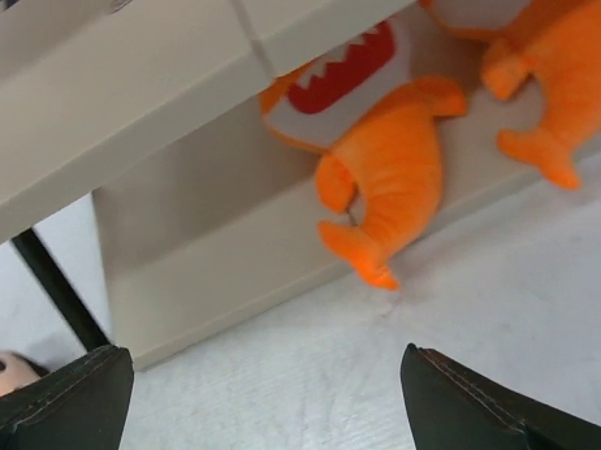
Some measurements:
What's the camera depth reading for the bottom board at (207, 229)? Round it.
18in.
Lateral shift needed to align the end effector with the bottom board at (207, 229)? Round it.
Left by 2in.
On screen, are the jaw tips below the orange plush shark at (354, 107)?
Yes.
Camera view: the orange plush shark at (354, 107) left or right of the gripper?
Right.
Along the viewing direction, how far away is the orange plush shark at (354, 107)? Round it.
14in.
